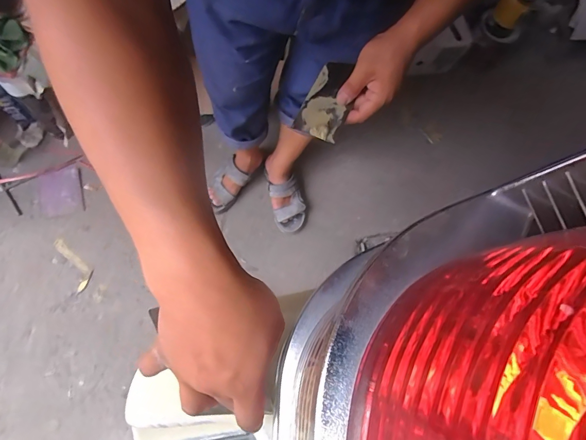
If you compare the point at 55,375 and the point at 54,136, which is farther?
the point at 54,136

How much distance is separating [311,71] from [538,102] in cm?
129.4

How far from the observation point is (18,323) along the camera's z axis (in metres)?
0.923

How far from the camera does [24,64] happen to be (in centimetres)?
76.1

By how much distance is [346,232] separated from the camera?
115.3 cm

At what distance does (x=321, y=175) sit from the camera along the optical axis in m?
1.213

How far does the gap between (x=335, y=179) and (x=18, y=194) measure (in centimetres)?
97.8

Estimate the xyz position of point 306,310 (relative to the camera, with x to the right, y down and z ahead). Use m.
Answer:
(0.009, 0.061, 0.235)

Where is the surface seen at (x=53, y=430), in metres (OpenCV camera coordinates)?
(-0.599, 0.527, 0.870)

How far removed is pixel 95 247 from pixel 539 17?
1.975 m

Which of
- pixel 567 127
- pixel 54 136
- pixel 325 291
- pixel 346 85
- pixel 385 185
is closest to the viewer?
pixel 325 291

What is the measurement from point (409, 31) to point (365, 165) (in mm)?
894

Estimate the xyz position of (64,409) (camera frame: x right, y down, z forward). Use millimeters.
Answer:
(-583, 484, 889)

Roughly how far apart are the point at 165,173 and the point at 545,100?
69.66 inches

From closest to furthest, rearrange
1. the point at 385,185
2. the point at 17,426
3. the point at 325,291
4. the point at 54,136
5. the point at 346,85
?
1. the point at 325,291
2. the point at 346,85
3. the point at 17,426
4. the point at 54,136
5. the point at 385,185

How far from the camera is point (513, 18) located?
1162 millimetres

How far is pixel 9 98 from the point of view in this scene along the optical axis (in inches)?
37.33

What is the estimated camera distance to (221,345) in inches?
8.55

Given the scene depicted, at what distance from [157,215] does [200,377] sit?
11.2cm

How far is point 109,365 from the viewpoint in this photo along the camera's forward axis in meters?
0.944

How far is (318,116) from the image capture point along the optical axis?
0.473 meters

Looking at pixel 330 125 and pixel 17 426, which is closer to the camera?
pixel 330 125
